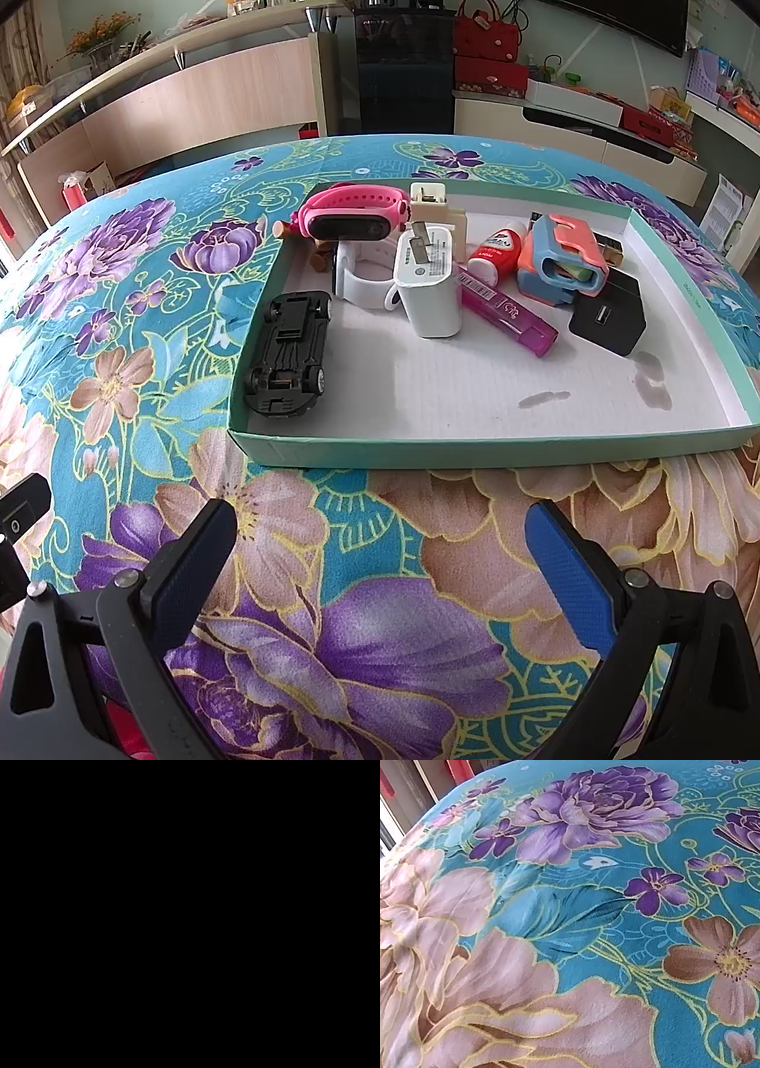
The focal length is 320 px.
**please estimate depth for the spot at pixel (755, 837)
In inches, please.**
~9.6 inches.

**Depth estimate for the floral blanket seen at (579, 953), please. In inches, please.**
~8.1 inches.

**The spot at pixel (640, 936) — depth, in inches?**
~7.9 inches.

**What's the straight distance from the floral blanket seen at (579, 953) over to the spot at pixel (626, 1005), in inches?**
~2.0 inches.

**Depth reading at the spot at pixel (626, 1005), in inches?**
~6.7 inches.

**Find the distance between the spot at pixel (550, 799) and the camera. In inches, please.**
~15.1 inches.

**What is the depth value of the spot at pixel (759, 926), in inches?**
~7.1 inches.

